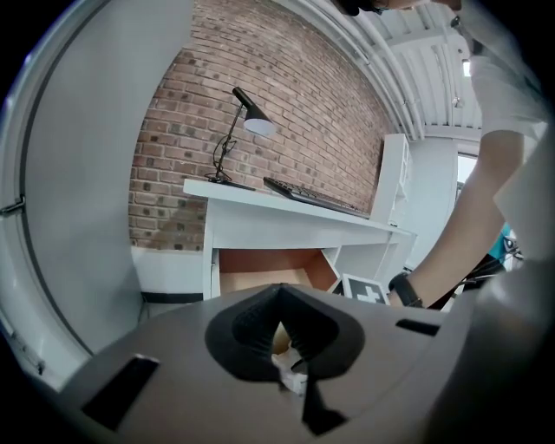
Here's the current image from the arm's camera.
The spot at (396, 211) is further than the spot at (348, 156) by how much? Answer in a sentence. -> The extra depth of the spot at (396, 211) over the spot at (348, 156) is 417 millimeters.
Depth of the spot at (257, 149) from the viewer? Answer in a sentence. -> The range from the camera to the spot at (257, 149) is 671 millimeters.
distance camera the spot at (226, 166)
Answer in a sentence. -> Looking through the camera, the spot at (226, 166) is about 621 millimeters away.
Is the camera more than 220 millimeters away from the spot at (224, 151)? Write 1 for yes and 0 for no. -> 1
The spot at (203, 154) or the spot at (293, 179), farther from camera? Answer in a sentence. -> Between the spot at (293, 179) and the spot at (203, 154), the one that lies farther from the camera is the spot at (293, 179).
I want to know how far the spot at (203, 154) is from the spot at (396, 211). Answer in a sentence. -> The distance from the spot at (203, 154) to the spot at (396, 211) is 2244 millimeters.
